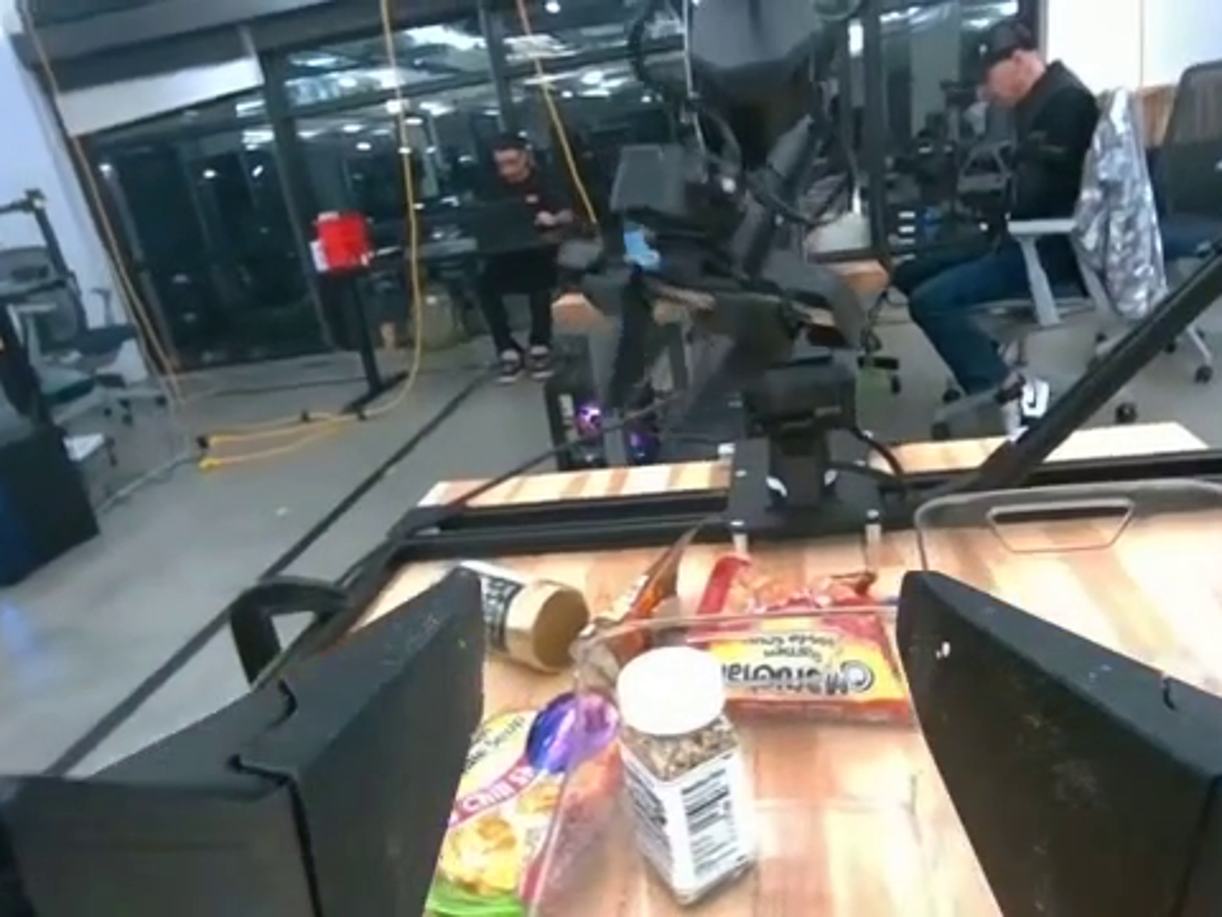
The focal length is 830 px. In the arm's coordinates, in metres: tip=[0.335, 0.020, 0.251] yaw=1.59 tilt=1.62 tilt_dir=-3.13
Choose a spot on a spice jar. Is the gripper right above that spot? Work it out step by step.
Spice jar: at (688, 785)
Where the gripper would land: below the image
Gap right in the image ~ -0.015 m
Gap up in the image ~ 0.193 m
Image right, in the arm's axes = (cos(yaw), sin(yaw)) = (cos(1.59), sin(1.59)) = (-0.019, 1.000)
Image up, in the arm's axes = (-sin(yaw), cos(yaw)) = (-1.000, -0.019)
Move = gap right * image right + gap up * image up = -0.015 * (-0.019, 1.000) + 0.193 * (-1.000, -0.019) = (-0.193, -0.019) m
New position = tip + move = (0.335, 0.020) + (-0.193, -0.019) = (0.142, 0.001) m
Distance to move = sqrt((-0.193)**2 + (-0.019)**2) = 0.194 m
Lined up (within 0.02 m)? 0.194 >= 0.02, so no
